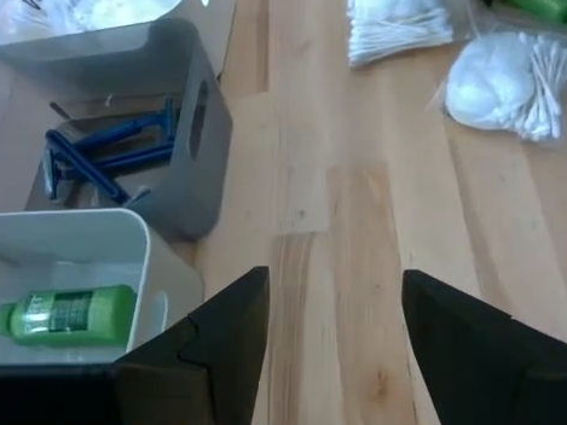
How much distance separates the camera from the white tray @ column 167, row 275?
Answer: 8.7 inches
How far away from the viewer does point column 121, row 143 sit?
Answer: 13.2 inches
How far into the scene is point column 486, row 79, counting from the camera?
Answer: 10.2 inches
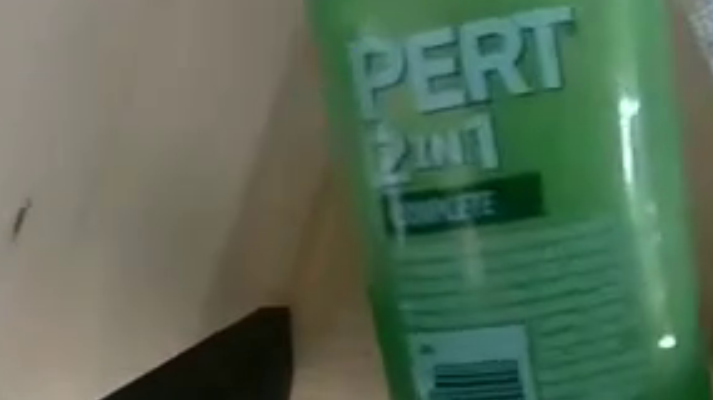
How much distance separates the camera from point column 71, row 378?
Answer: 4.5 inches
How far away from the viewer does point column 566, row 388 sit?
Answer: 3.1 inches
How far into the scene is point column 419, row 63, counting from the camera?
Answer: 3.0 inches
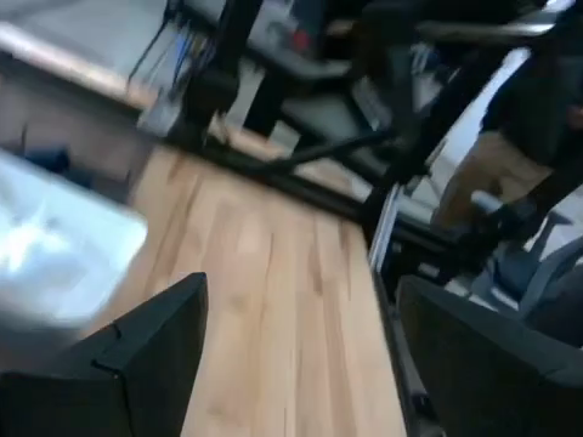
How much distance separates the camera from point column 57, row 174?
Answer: 17.8 inches
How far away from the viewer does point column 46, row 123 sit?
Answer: 21.3 inches
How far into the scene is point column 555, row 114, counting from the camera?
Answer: 8.9 inches
